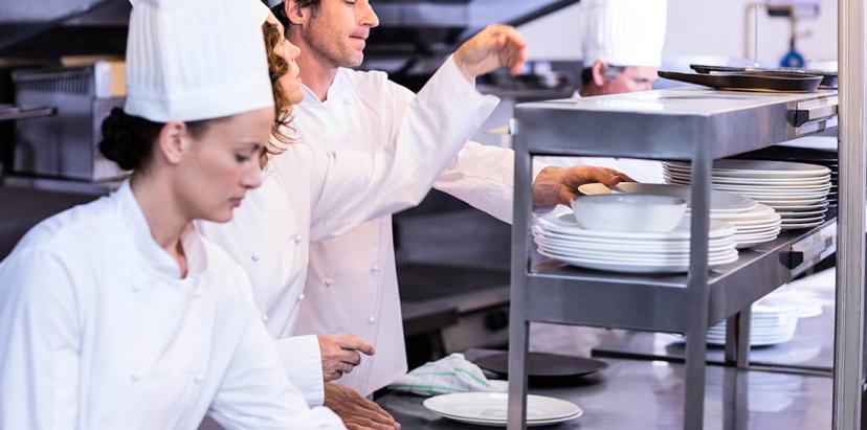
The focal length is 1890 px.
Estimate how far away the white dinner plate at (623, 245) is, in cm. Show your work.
Endpoints: (537, 245), (736, 249)
Physical size ~ 27.5 cm
Size in pixels = sqrt((736 - 537)**2 + (249 - 245)**2) = 199 px
Depth = focal length * physical size / size in pixels = 1890 * 27.5 / 199 = 261.2 cm
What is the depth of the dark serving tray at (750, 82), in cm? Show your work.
Endpoints: (660, 77), (820, 82)
Physical size ~ 26.9 cm
Size in pixels = sqrt((820 - 660)**2 + (82 - 77)**2) = 160 px
Depth = focal length * physical size / size in pixels = 1890 * 26.9 / 160 = 317.8 cm
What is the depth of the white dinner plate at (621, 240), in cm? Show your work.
Endpoints: (534, 238), (734, 240)
Physical size ~ 27.7 cm
Size in pixels = sqrt((734 - 534)**2 + (240 - 238)**2) = 200 px
Depth = focal length * physical size / size in pixels = 1890 * 27.7 / 200 = 261.8 cm
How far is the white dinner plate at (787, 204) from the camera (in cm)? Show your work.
Endpoints: (757, 202), (827, 201)
Physical size ~ 11.5 cm
Size in pixels = sqrt((827 - 757)**2 + (202 - 201)**2) = 70 px
Depth = focal length * physical size / size in pixels = 1890 * 11.5 / 70 = 310.5 cm
